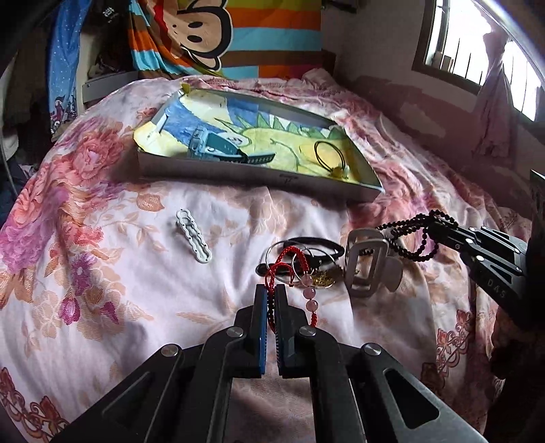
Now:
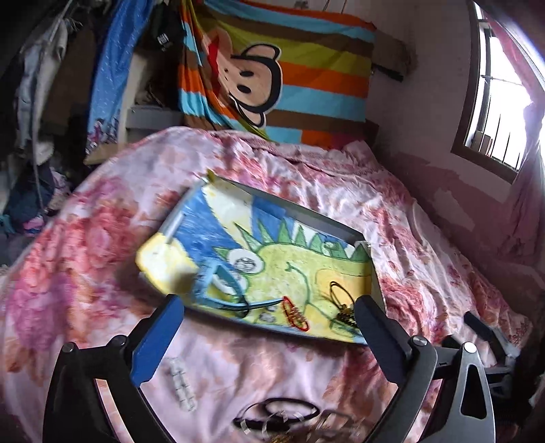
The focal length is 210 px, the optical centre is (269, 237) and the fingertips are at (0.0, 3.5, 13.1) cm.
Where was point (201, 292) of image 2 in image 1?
[199, 148]
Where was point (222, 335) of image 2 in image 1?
[223, 191]
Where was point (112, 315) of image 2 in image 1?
[110, 199]
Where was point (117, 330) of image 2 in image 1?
[116, 205]
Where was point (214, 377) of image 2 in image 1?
[225, 222]
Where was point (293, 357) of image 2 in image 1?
[300, 202]
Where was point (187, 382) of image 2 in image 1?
[198, 231]
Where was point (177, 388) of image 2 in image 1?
[189, 238]
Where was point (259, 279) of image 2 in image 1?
[248, 149]
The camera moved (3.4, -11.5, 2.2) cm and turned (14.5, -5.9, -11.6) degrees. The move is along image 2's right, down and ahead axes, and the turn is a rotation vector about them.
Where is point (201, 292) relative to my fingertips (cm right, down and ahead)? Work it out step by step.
In image 1: (199, 148)
Lens distortion: too large to triangulate
Depth by eye ≈ 21.6 cm
Right of the camera ≈ -7.4 cm
Down from the camera ≈ 6.0 cm
Offset = (right, down, depth) − fingertips = (-7.4, 6.0, 21.6) − (0.0, 3.5, 13.1) = (-7.4, 2.5, 8.5) cm
Is that point where the fingertips would close? no
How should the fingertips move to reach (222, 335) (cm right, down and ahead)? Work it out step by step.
In image 1: (223, 191)
Lens distortion: too large to triangulate
Depth by eye ≈ 21.9 cm
Right of the camera ≈ -5.4 cm
Down from the camera ≈ 11.3 cm
Offset = (right, down, depth) − fingertips = (-5.4, 11.3, 21.9) − (0.0, 3.5, 13.1) = (-5.4, 7.8, 8.8) cm
Is that point where the fingertips would close? no
